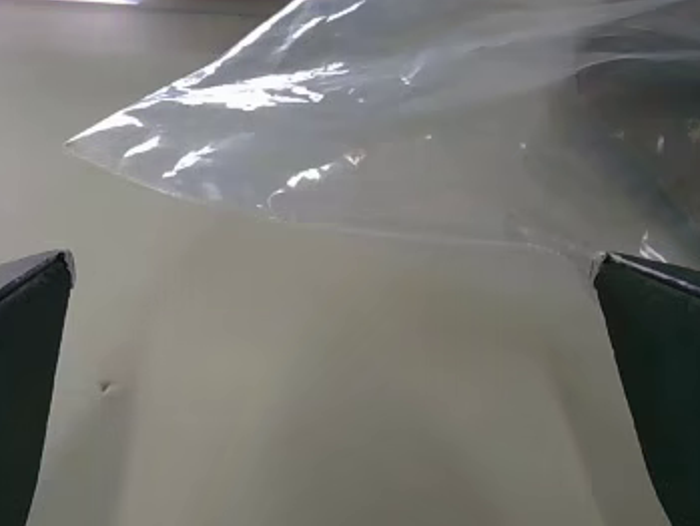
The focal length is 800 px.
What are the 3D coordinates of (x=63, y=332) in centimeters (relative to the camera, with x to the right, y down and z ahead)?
(-4.6, 1.1, 12.6)

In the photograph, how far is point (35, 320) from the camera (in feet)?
0.31

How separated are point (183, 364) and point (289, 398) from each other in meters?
0.02

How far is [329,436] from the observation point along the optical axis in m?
0.11

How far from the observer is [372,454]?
0.11m

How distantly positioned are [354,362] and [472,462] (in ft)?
0.08

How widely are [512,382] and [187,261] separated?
0.191 ft

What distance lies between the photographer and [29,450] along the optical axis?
92mm

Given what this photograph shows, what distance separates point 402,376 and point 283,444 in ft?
0.07

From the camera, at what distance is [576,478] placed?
0.332 ft

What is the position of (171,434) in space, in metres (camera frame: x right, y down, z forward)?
(-0.025, 0.024, 0.110)

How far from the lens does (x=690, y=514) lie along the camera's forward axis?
0.288 ft

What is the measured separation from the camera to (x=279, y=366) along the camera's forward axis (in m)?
0.12

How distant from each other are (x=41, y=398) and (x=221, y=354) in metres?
0.03

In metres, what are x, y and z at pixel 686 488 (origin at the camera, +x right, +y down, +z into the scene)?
(0.035, 0.024, 0.088)

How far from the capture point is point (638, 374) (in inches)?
3.89

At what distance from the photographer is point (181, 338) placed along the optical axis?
12.7cm
